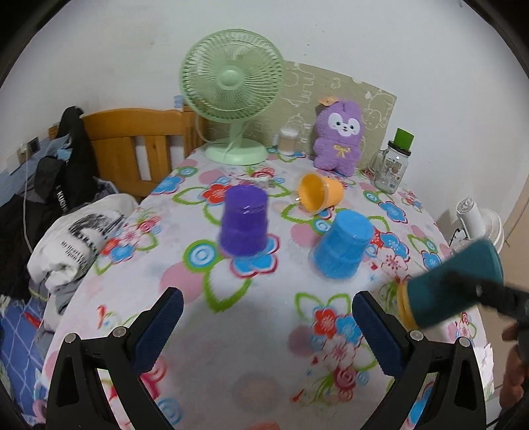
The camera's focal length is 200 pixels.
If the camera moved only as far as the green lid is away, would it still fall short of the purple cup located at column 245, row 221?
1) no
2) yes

1)

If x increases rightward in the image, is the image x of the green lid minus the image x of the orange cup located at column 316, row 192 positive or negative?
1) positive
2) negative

1)

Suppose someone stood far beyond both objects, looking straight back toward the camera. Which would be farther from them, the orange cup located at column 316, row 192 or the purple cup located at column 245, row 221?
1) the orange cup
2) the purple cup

2)

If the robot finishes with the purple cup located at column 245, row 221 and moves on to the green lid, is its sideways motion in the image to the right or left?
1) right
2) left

1)

